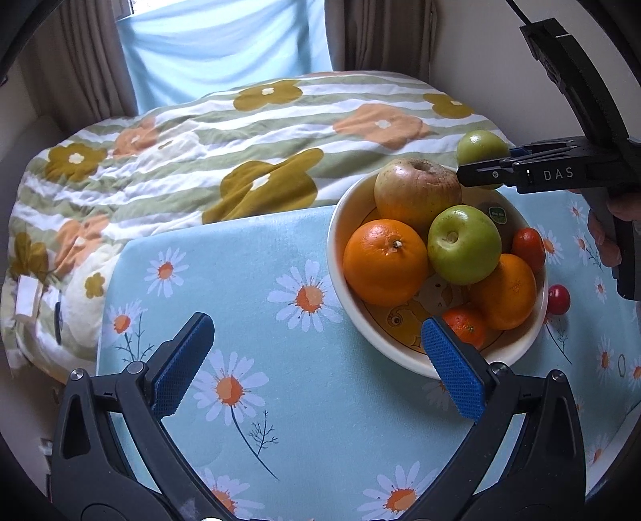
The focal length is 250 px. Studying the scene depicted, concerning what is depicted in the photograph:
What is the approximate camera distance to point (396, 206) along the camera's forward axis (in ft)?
0.57

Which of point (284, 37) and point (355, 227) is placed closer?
point (355, 227)

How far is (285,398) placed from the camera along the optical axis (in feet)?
0.48

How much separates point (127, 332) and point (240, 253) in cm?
14.2

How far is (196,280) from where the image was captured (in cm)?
20.3

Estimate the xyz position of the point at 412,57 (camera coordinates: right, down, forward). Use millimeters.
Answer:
(521, -1047, 1010)

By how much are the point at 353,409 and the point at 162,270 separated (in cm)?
21.1

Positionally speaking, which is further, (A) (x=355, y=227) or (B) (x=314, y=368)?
(A) (x=355, y=227)

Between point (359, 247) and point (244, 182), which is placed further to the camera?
point (244, 182)

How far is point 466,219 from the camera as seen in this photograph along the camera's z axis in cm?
13.4

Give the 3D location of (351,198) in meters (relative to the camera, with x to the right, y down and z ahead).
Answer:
(0.027, -0.038, 0.202)

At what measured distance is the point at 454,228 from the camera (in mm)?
138

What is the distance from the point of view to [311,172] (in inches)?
20.28

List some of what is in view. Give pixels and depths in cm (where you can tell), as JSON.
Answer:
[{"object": "green apple", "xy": [464, 244], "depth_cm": 12.9}, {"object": "red cherry tomato", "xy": [559, 298]}, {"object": "tangerine", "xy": [464, 324], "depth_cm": 13.3}, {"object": "brownish apple", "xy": [417, 192], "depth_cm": 16.1}, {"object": "cream bowl", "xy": [337, 257], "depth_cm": 17.0}]

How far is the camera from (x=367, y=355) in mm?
163

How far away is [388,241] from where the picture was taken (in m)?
0.15

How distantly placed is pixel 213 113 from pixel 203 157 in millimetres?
253

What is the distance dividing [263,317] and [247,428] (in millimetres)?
89
